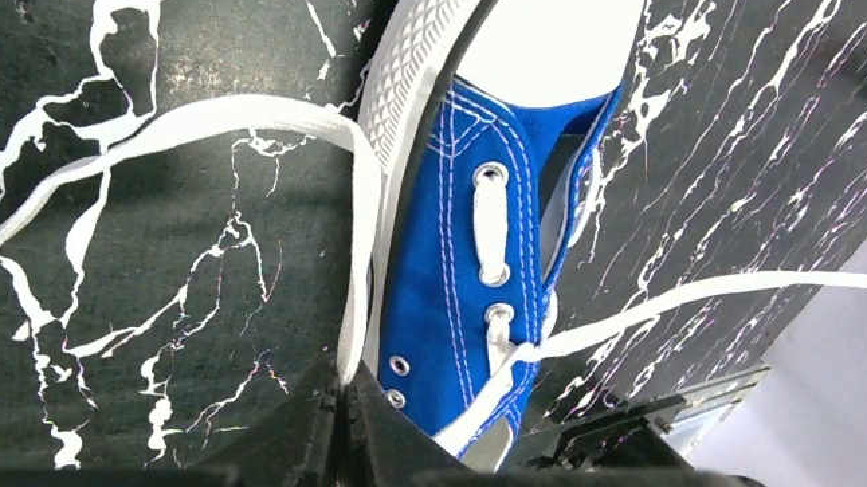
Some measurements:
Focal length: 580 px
How much does the wrist need to advance for the fingertips to be even with the sole seen at (410,83) in metres? Leave out the unit.
0.061

The sole seen at (410,83) sideways from the fingers: how far in metres? Leave out the unit. Use signs: + is right.
+0.019

